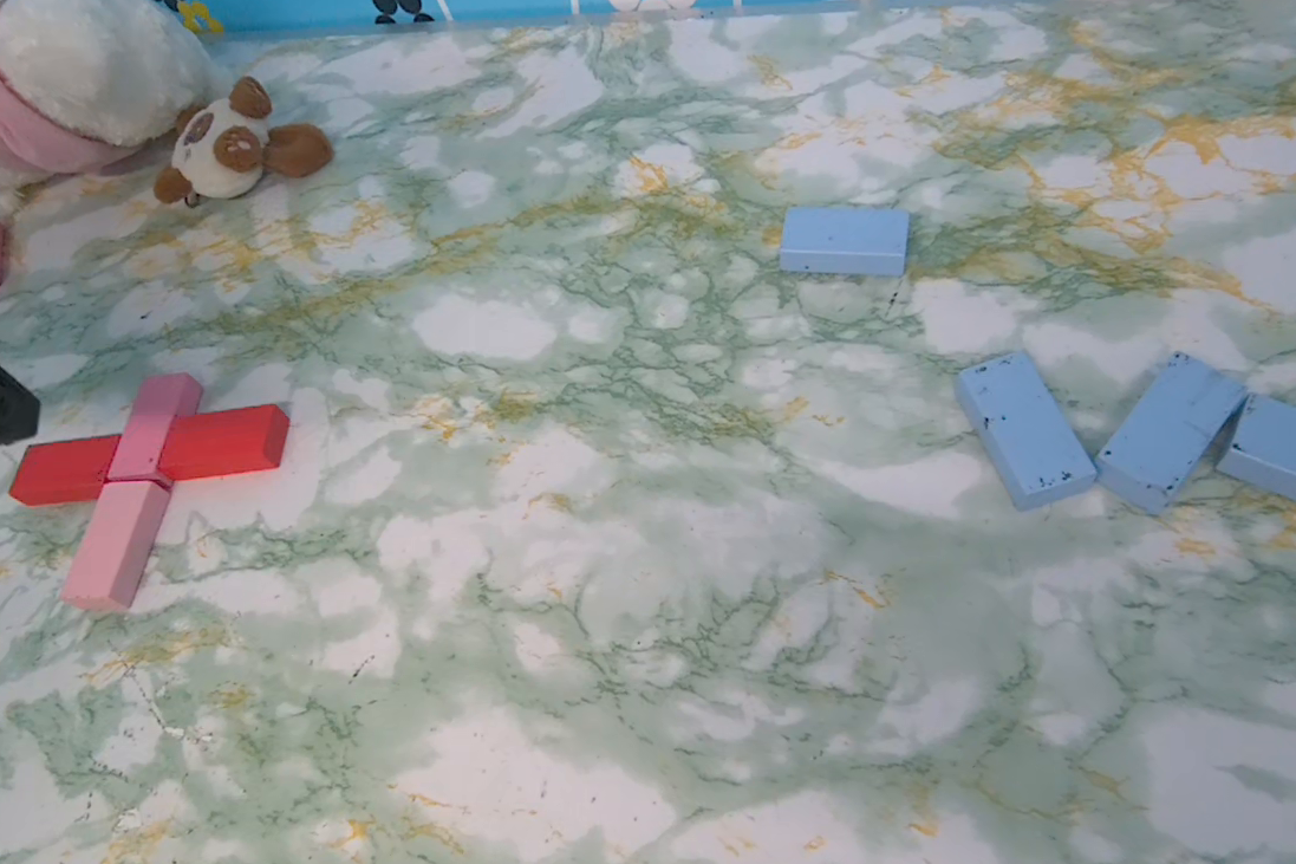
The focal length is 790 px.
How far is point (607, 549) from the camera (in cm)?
34.9
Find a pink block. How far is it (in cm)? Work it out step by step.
Position in the image: (127, 517)
Edges: (93, 610), (138, 482)
Size in pixels = sqrt((138 - 93)^2 + (610 - 482)^2) = 136 px
Real size: about 6.3 cm
Distance from the camera = focal length * real size / size in pixels = 790 * 6.3 / 136 = 36.6 cm
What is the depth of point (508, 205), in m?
0.469
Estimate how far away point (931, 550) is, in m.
0.323
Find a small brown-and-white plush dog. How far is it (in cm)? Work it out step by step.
Position in the image: (228, 148)
Edges: (222, 99), (249, 190)
Size in pixels = sqrt((249 - 222)^2 + (190 - 99)^2) = 95 px
Real size: about 5.8 cm
Distance from the camera = focal length * real size / size in pixels = 790 * 5.8 / 95 = 48.2 cm
